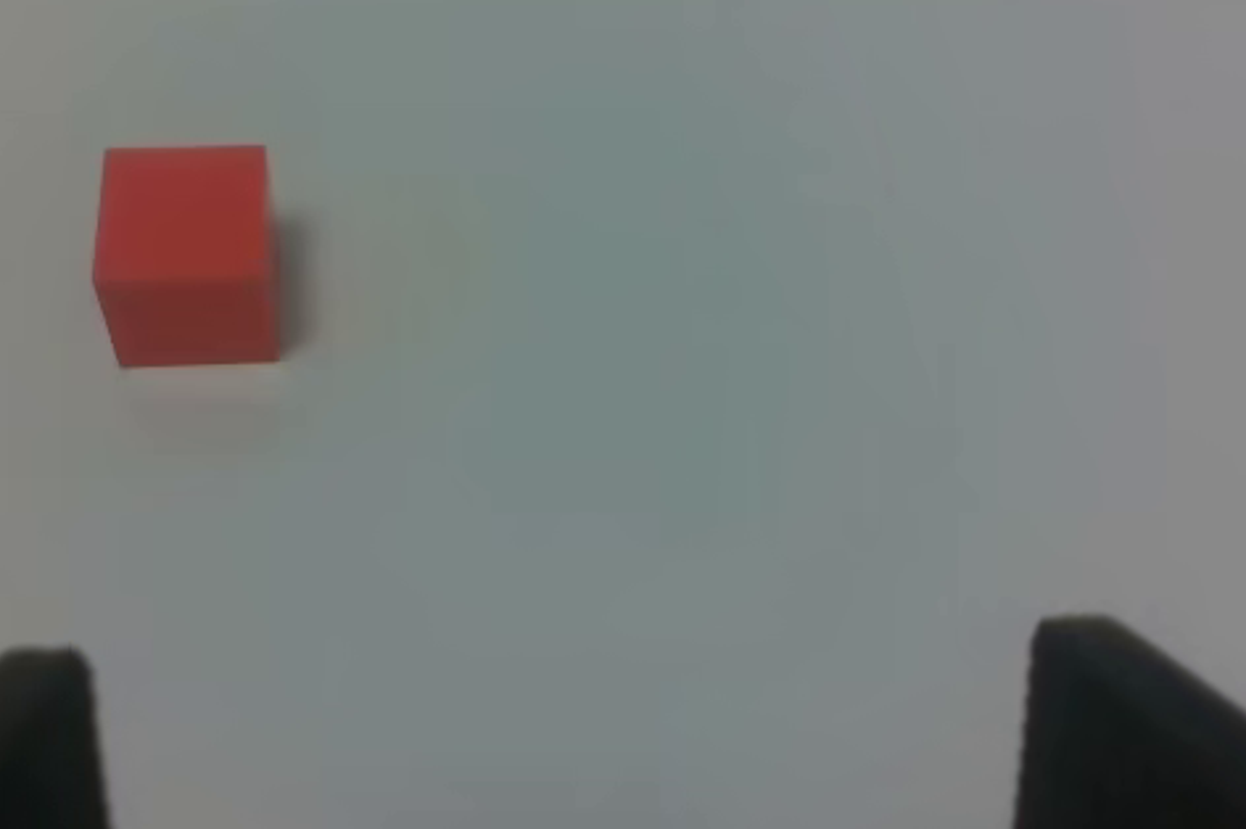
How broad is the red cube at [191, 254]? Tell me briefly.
In reality, the red cube at [191, 254] is 0.043 m wide.

